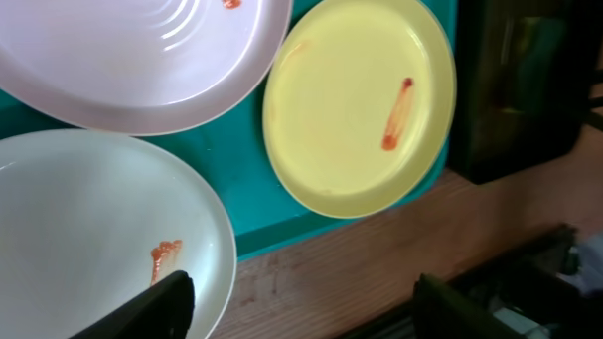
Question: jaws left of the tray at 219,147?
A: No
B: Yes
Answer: A

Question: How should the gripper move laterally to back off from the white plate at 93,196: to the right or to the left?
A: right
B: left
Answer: A

